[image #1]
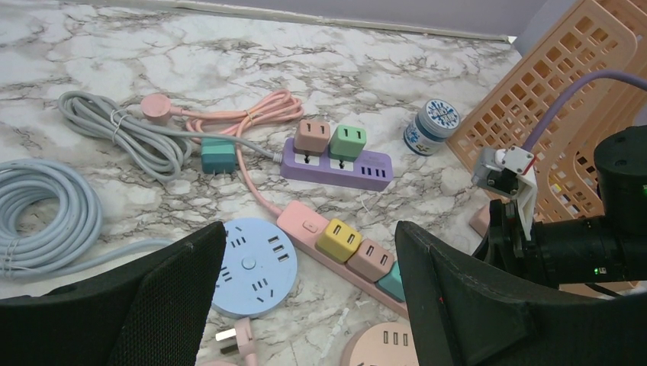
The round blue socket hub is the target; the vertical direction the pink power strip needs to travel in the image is down.
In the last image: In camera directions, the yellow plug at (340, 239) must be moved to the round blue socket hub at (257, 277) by 89 mm left, 41 mm down and 1 mm back.
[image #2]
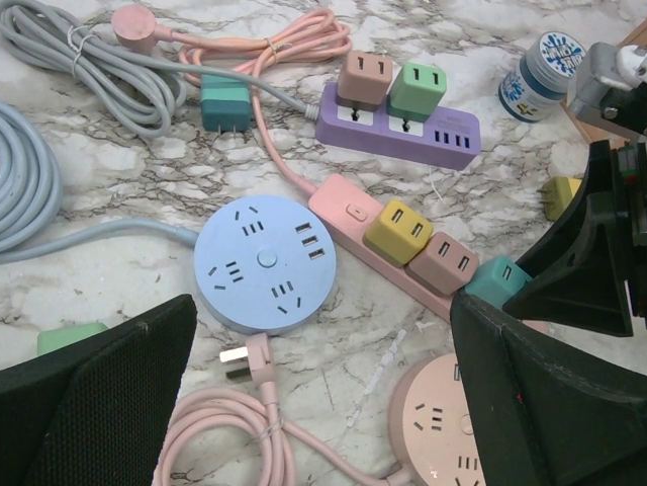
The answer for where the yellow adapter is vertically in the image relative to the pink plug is down.
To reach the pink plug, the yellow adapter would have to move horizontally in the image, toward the left.
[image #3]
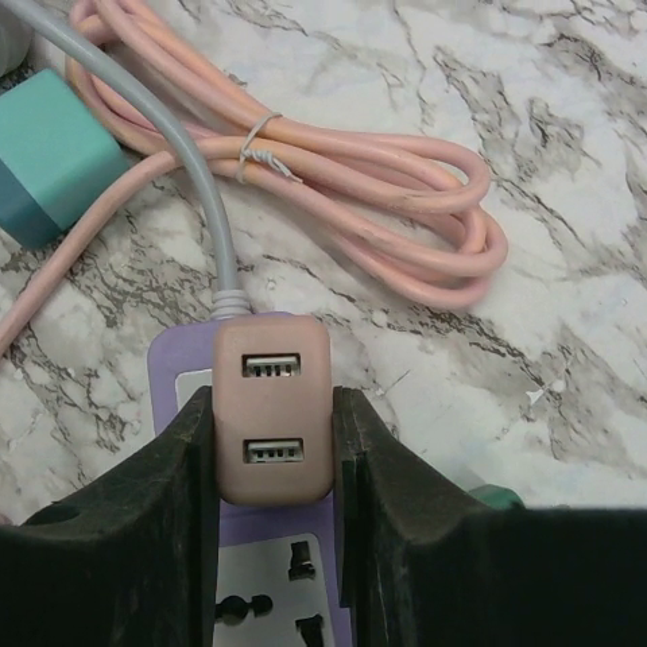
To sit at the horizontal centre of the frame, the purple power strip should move right.
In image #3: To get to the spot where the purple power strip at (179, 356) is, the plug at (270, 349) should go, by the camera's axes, 29 mm left, 4 mm down and 42 mm forward.
